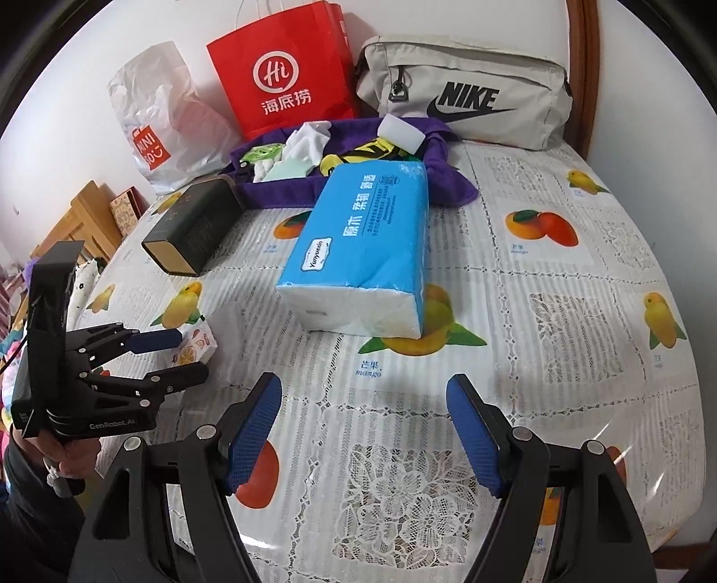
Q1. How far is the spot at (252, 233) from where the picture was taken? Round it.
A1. approximately 30 centimeters

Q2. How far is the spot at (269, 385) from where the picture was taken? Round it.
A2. approximately 11 centimeters

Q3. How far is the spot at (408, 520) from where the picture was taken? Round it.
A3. approximately 12 centimeters

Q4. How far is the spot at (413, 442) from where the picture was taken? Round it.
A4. approximately 15 centimeters

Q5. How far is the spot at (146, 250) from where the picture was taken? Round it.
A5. approximately 26 centimeters

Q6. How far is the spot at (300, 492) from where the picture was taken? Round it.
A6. approximately 14 centimeters

